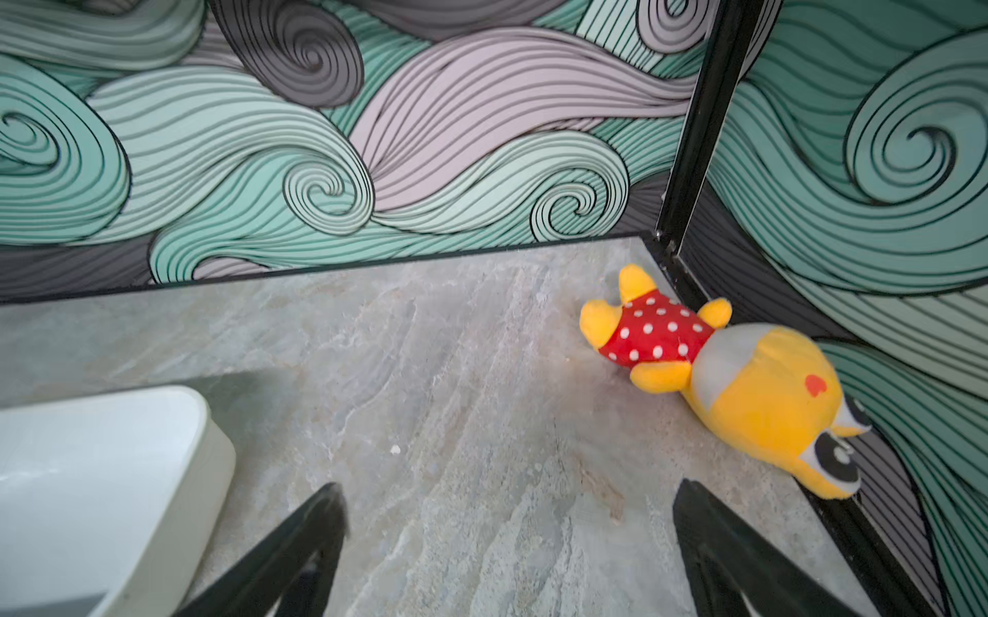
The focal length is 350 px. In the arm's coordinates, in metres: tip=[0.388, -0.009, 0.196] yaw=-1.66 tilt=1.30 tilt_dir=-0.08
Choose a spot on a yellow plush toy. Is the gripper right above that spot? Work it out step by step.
Yellow plush toy: pixel (749, 389)
Spot straight below the gripper: below the picture
Offset right in the picture ≈ 0.169 m
Offset up in the picture ≈ 0.108 m
Picture right, in the arm's axes = (cos(yaw), sin(yaw)) = (cos(-1.66), sin(-1.66)) = (-0.089, -0.996)
Picture up, in the arm's axes = (-sin(yaw), cos(yaw)) = (0.996, -0.089)
Move = offset right * picture right + offset up * picture up = 0.169 * (-0.089, -0.996) + 0.108 * (0.996, -0.089) = (0.093, -0.178) m
New position = tip + move = (0.388, -0.009) + (0.093, -0.178) = (0.481, -0.187) m
Length of the move = sqrt(0.093^2 + (-0.178)^2) = 0.201 m
Lined up (within 0.02 m)? 0.201 >= 0.02, so no
